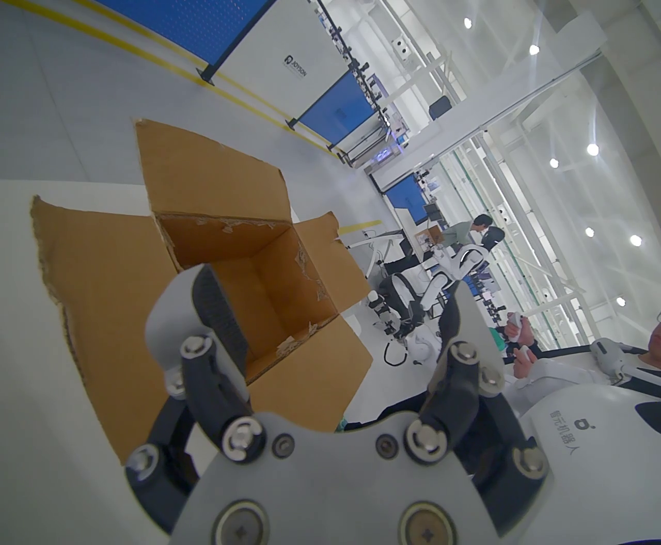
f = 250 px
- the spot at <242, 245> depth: 51.8 cm
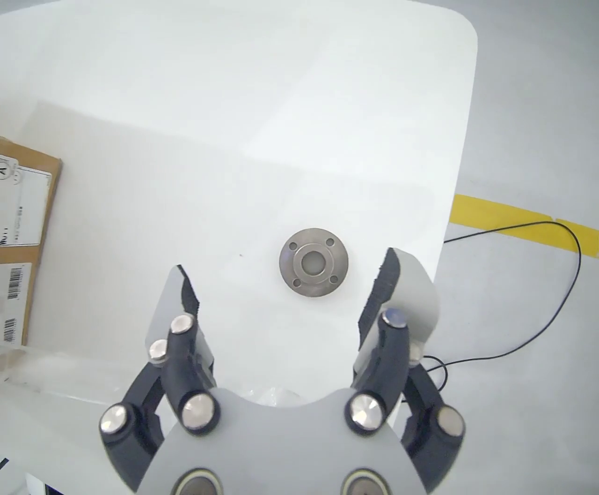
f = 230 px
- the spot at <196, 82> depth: 19.5 cm
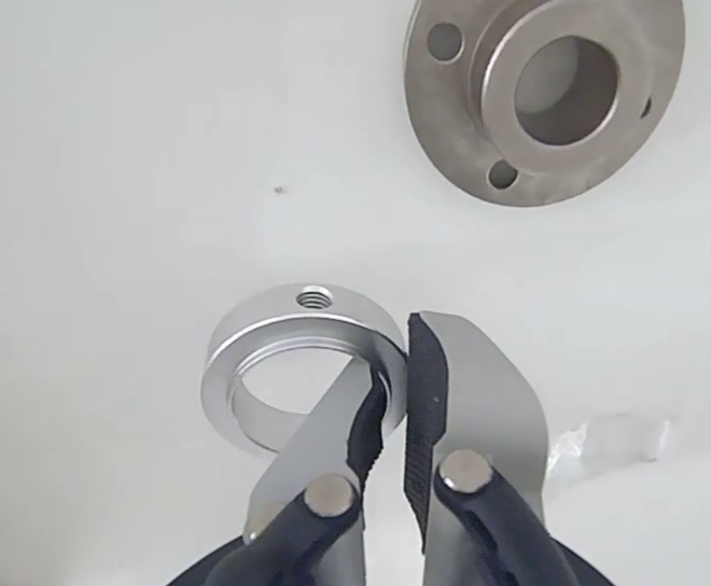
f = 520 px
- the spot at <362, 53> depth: 10.7 cm
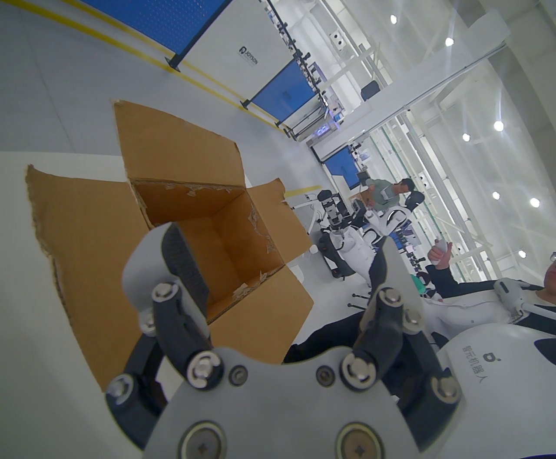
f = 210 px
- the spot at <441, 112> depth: 549.2 cm
